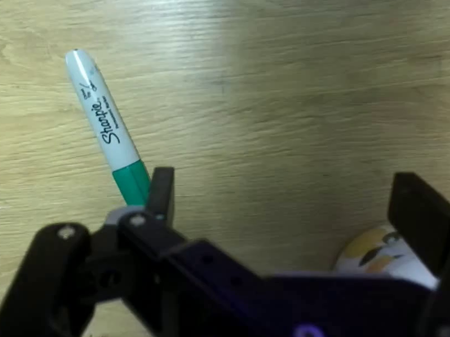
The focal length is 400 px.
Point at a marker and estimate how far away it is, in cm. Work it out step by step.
Position in the image: (103, 112)
Endpoints: (94, 133), (123, 121)
Apparent size = sqrt((123 - 94)^2 + (133 - 121)^2) = 31 px
Actual size: about 2.2 cm
Depth = focal length * actual size / apparent size = 400 * 2.2 / 31 = 28.4 cm
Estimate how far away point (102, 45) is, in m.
0.29
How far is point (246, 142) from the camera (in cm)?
30.0
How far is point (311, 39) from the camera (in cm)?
28.9
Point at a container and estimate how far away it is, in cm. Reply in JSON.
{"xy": [363, 253], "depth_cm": 27.9}
